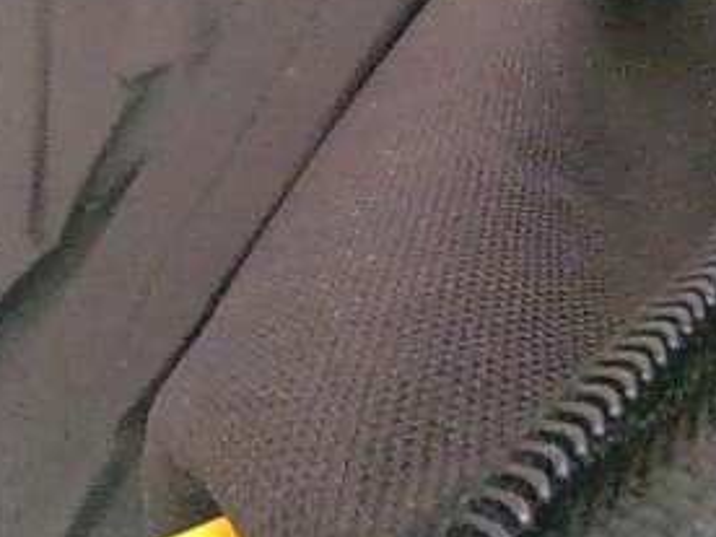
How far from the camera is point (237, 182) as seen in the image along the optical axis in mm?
358

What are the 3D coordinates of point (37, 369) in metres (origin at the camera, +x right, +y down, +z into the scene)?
(-0.111, 0.034, 0.360)

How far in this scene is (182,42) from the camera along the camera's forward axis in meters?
0.382

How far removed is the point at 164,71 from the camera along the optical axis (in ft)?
1.252

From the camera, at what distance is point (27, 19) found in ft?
1.304

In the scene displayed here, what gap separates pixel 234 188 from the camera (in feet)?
1.174

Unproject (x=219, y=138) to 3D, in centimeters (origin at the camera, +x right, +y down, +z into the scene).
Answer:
(-5.0, -4.7, 36.6)

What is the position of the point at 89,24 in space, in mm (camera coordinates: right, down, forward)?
(-105, -95, 387)

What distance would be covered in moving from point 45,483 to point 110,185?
0.350 feet

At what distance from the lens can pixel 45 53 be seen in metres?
0.393

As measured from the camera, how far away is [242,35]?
0.375m

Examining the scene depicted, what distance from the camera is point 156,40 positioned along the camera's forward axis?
1.256 feet

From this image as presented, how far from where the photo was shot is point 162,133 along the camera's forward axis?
0.376 meters
